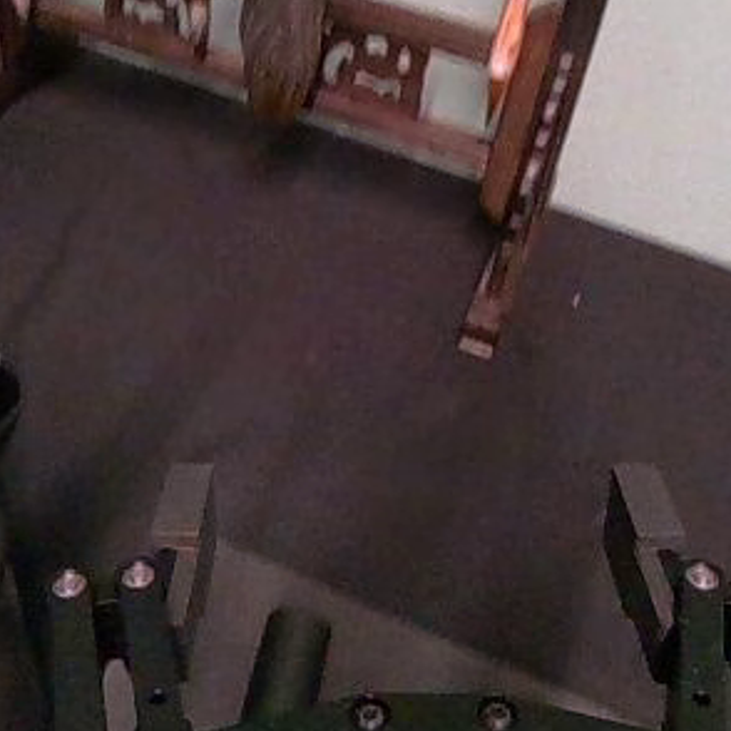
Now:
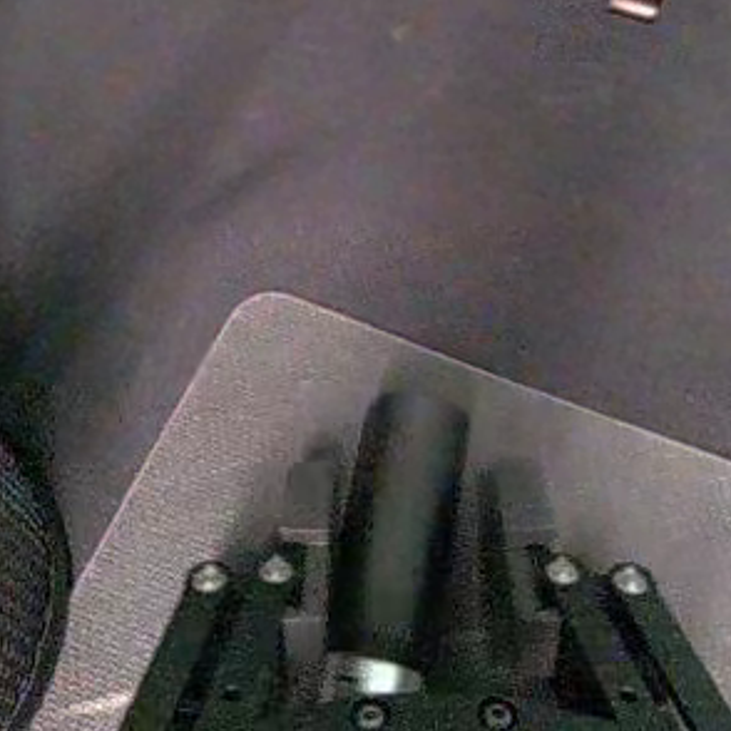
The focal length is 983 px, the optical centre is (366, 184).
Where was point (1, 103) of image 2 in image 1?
[25, 389]
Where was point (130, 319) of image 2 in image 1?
[111, 550]
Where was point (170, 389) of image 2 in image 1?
hidden
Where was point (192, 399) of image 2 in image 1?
hidden
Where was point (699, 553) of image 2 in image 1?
out of view
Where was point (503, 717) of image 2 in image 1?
on the gripper
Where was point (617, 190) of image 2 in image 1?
[455, 475]
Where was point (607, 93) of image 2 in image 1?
[453, 406]
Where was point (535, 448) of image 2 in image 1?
[387, 652]
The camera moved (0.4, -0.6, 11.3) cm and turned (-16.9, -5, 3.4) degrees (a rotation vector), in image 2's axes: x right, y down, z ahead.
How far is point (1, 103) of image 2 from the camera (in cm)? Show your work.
Same point in image 1: (25, 389)
Lens distortion: small
Corrected for the turn = (25, 389) rotated by (16.9, 5, -3.4) degrees = (128, 111)
Parallax in x = 128 - 1 = 127 px
Pixels from centre = 128 - 366 = -238 px
Depth = (focal length * move right - pixels from centre * move ahead) / parallax = (983 * 0.4 - (-238) * 11.3) / 127 = (393.2 - (-2689.4)) / 127 = 3082.6 / 127 = 24.3 cm
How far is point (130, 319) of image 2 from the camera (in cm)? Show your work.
Same point in image 1: (111, 550)
Lens distortion: small
Corrected for the turn = (111, 550) rotated by (16.9, 5, -3.4) degrees = (226, 252)
Parallax in x = 226 - 130 = 96 px
Pixels from centre = 226 - 366 = -140 px
Depth = (focal length * move right - pixels from centre * move ahead) / parallax = (983 * 0.4 - (-140) * 11.3) / 96 = (393.2 - (-1582)) / 96 = 1975.2 / 96 = 20.6 cm
